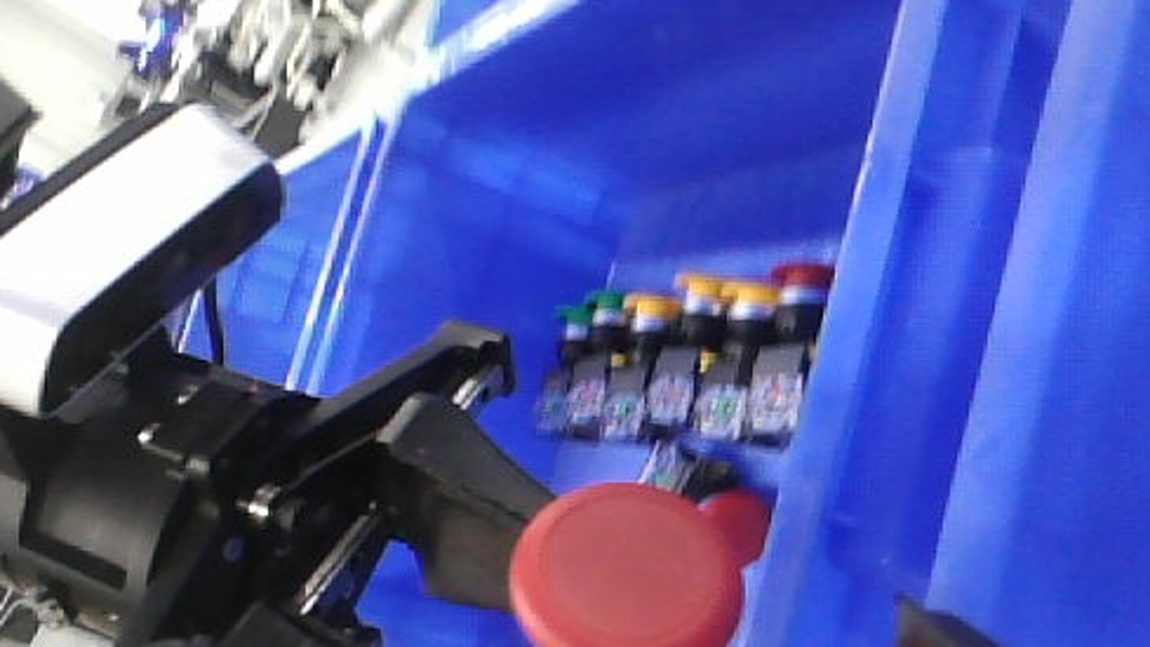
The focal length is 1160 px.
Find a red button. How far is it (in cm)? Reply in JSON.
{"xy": [626, 591], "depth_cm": 18.6}
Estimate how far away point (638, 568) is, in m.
0.189
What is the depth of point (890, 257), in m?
0.267
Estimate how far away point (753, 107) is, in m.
0.530
